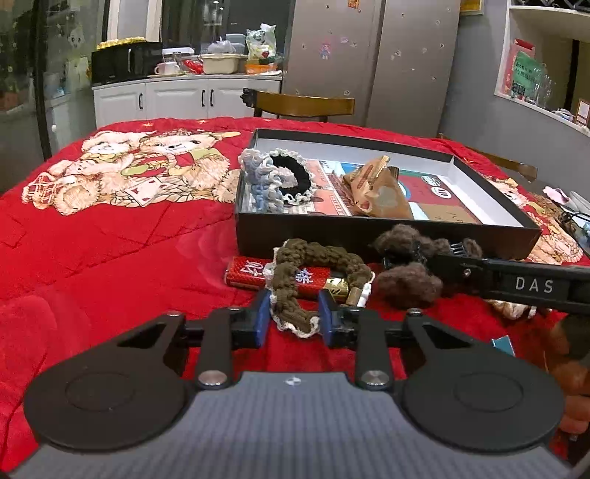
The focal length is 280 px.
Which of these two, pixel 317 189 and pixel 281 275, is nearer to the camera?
pixel 281 275

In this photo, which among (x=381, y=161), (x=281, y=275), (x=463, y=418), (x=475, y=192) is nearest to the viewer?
(x=463, y=418)

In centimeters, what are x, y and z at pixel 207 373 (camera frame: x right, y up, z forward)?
(-2.2, -3.6, 6.0)

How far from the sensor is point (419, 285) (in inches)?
6.29

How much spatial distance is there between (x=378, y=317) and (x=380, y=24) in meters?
1.525

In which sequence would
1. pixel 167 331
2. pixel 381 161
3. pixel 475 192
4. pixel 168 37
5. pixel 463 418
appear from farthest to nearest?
1. pixel 168 37
2. pixel 475 192
3. pixel 381 161
4. pixel 167 331
5. pixel 463 418

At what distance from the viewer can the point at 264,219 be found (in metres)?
0.184

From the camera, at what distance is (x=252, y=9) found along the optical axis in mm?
1598

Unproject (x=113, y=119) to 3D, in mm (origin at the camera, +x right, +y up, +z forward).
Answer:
(-1311, 804, 1554)

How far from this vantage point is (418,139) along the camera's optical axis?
61.0 cm

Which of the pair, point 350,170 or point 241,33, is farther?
point 241,33

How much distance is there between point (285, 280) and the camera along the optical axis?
163 mm

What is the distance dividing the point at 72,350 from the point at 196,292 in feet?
0.312

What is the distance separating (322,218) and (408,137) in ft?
1.774

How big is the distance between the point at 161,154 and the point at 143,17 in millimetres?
2175

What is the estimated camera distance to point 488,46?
3.073 feet

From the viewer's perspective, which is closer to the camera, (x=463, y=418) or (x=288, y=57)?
(x=463, y=418)

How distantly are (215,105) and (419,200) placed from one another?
5.423 feet

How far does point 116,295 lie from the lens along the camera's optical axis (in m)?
0.155

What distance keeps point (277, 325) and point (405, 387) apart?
0.359 feet

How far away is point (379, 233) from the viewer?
194 mm

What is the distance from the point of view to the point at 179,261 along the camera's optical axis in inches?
7.57

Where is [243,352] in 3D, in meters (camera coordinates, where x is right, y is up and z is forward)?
(-0.028, -0.066, 0.138)
